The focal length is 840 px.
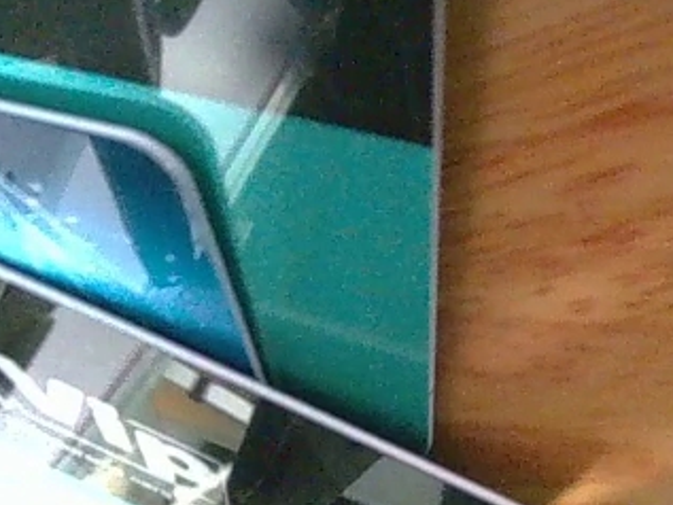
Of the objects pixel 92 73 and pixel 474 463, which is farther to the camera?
pixel 474 463

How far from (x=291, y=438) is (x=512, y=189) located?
33mm

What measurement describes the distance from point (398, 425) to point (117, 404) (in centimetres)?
2.8

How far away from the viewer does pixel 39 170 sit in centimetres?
5.5

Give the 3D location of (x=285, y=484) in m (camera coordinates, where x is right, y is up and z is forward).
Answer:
(-0.005, -0.021, 0.075)

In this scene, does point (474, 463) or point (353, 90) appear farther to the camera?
point (474, 463)

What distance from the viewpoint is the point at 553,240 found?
44mm

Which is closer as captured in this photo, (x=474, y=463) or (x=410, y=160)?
(x=410, y=160)

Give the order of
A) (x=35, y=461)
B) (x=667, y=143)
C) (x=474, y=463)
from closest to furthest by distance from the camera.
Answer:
(x=667, y=143) → (x=474, y=463) → (x=35, y=461)

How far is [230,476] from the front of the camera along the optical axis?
3.12 inches

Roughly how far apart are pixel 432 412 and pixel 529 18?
0.111ft

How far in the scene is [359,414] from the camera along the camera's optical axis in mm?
63

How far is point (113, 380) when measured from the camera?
2.88 inches

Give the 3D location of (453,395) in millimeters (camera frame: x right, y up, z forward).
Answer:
(8, -10, 60)

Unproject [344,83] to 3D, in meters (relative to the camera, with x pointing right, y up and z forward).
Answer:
(0.000, 0.008, 0.040)

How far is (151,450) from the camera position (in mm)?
83

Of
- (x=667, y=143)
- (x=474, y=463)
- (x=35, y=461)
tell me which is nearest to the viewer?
(x=667, y=143)

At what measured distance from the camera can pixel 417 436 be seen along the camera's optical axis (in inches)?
2.47

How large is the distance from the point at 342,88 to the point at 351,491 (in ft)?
0.135

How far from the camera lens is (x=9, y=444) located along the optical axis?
0.104 metres

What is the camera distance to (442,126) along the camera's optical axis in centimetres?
4.1

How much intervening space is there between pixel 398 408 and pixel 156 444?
3.1 cm

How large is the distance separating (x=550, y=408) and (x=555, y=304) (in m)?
0.011
